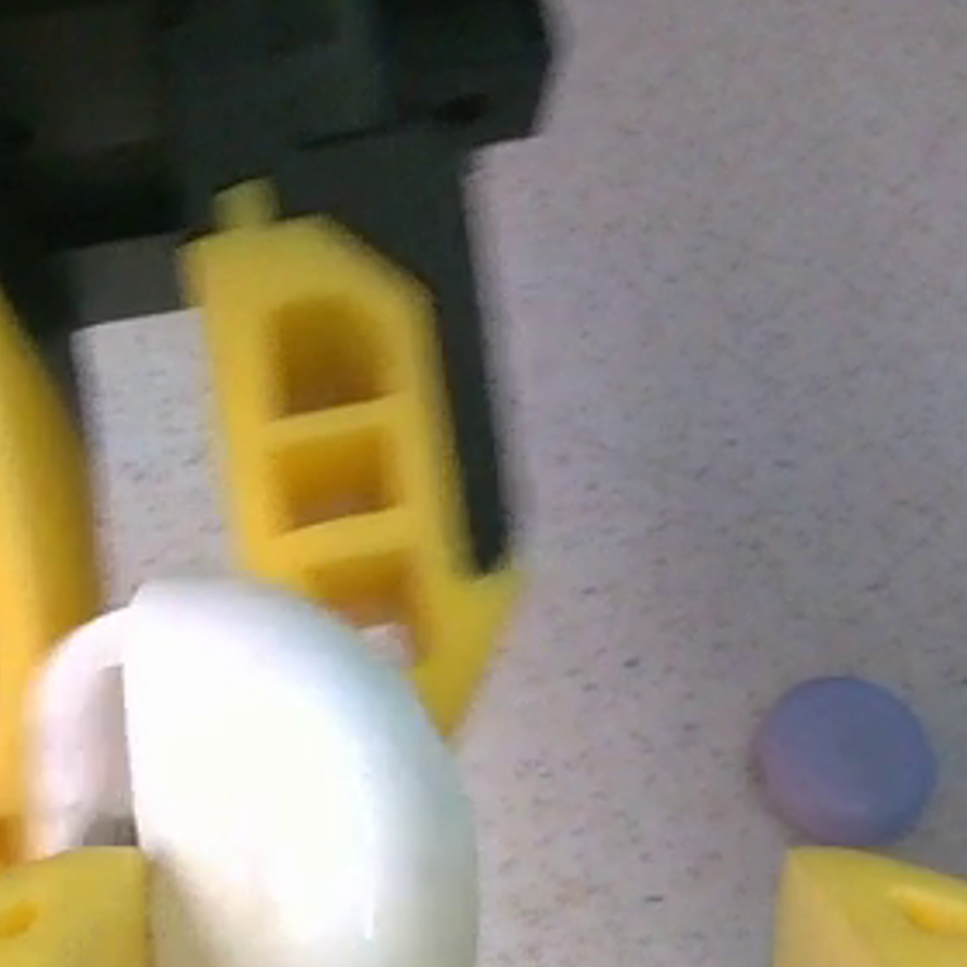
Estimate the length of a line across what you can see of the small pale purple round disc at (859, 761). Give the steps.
True span ≈ 5.2 cm
Opposite edges: (751, 761), (937, 761)
Span in the image = 937 - 751 = 186 px
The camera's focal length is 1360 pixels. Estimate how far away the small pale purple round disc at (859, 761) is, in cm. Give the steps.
Depth = focal length × true span / span in the image = 1360 × 5.2 / 186 = 38.0 cm
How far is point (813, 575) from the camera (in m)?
0.440
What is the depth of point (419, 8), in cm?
14.1
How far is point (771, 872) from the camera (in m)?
0.380
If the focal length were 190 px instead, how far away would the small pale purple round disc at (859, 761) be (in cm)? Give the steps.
Depth = focal length × true span / span in the image = 190 × 5.2 / 186 = 5.3 cm
